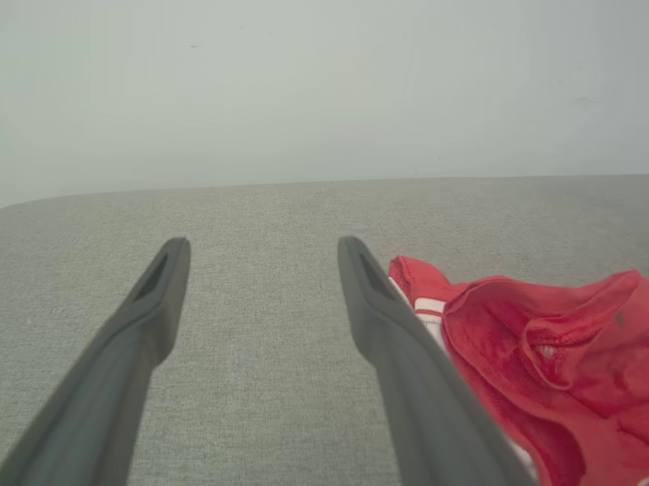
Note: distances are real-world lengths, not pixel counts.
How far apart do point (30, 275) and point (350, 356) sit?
0.289 metres

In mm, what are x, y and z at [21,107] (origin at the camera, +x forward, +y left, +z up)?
(544, 499, 224)

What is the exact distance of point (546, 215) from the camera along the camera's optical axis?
41.8cm

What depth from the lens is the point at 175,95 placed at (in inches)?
22.42

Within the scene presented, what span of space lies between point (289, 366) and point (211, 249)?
149mm

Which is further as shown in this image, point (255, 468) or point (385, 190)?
point (385, 190)

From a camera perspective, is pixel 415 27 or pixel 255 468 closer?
pixel 255 468

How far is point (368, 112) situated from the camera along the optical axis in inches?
24.79

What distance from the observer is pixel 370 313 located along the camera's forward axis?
0.271ft

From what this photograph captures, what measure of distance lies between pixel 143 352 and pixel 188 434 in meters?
0.161

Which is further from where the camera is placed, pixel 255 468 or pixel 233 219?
pixel 233 219

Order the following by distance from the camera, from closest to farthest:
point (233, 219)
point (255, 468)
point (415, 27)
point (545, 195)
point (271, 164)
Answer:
point (255, 468), point (233, 219), point (545, 195), point (415, 27), point (271, 164)

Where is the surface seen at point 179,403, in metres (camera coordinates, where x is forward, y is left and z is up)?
(0.218, 0.085, -0.096)

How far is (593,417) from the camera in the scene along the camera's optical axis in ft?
0.651

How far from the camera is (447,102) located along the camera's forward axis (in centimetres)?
64.1

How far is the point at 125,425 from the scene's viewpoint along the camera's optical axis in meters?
0.063

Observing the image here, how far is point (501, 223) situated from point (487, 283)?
204 millimetres

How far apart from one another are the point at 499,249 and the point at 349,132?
36.4cm

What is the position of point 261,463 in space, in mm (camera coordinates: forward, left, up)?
(198, 33, -116)

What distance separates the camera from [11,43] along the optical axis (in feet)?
1.614

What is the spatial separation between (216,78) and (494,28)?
1.443ft

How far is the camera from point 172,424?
0.208 meters

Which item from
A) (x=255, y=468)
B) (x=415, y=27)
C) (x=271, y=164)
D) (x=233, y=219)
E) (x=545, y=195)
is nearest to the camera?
(x=255, y=468)
